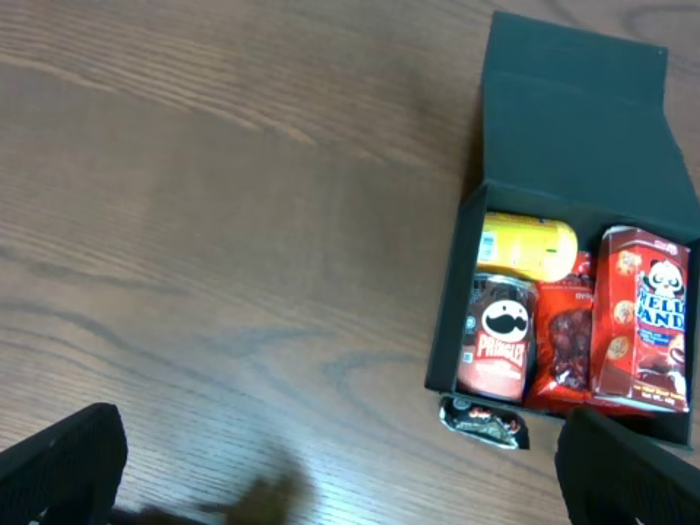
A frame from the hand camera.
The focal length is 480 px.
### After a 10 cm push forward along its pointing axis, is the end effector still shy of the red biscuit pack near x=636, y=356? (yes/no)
Yes

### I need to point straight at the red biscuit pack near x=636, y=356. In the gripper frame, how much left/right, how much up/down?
23.8 cm right and 15.8 cm down

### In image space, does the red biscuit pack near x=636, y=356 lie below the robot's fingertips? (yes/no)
No

